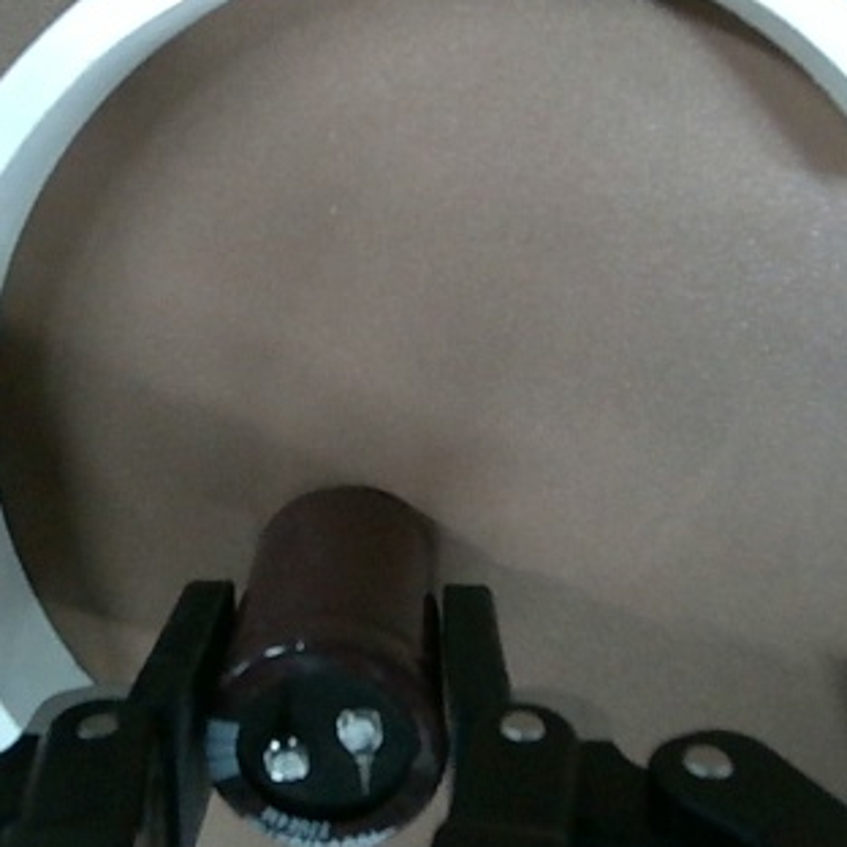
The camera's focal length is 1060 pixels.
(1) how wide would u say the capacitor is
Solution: About 1.0 inches
